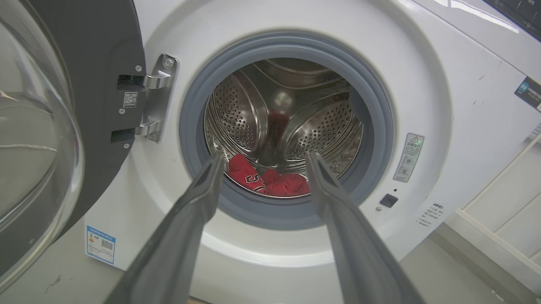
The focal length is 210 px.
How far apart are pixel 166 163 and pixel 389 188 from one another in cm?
39.2

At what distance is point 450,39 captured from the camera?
0.242 m

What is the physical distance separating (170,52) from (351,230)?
32.6cm

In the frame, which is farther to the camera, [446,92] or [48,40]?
[446,92]

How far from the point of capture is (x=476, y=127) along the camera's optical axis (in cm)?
28.0

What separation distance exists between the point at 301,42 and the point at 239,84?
434 millimetres

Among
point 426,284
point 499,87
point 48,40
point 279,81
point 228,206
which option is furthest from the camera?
point 426,284

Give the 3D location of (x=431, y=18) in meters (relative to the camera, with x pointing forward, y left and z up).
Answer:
(0.235, -0.190, 0.150)

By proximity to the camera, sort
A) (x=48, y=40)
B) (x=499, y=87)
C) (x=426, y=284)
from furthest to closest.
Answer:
(x=426, y=284), (x=499, y=87), (x=48, y=40)

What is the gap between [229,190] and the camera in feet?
1.406

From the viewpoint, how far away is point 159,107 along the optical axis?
327mm

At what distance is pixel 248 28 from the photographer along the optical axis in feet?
0.898

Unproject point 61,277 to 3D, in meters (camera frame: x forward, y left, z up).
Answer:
(0.456, 0.480, -0.304)

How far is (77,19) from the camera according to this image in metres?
0.174

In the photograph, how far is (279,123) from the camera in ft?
2.385

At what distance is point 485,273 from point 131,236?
1791 millimetres

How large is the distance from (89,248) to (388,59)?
0.710 meters

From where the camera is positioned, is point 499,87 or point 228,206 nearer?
point 499,87

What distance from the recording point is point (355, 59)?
0.276 meters

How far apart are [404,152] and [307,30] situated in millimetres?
235

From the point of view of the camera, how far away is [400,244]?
378mm

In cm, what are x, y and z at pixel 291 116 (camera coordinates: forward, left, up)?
(71.4, -7.7, 10.1)
